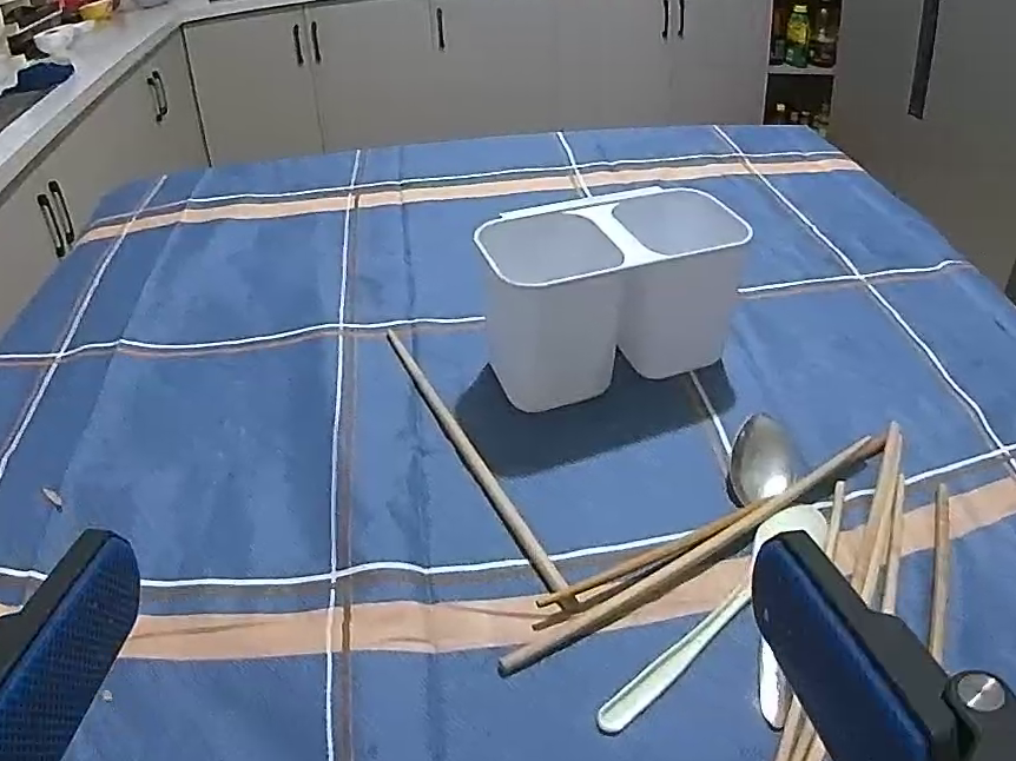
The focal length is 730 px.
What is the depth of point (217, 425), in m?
0.421
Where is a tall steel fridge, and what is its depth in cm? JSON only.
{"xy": [960, 74], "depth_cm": 135.7}
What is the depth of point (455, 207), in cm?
63.8
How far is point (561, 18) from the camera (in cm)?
215.5
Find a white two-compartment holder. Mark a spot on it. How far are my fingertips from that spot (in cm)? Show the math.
Where the fingertips would meet: pixel (448, 515), depth ≈ 13.1 cm
White two-compartment holder: pixel (639, 271), depth ≈ 37.2 cm
Ahead = object depth − fingertip depth = 37.2 − 13.1 = 24.1 cm
Right of the fingertips ≈ 10.0 cm
Down from the fingertips ≈ -6.4 cm
Distance = √(ahead² + right² + down²) = √(24.1² + 10.0² + (-6.4)²) = 26.9 cm
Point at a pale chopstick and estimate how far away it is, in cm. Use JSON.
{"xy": [442, 415], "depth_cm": 41.9}
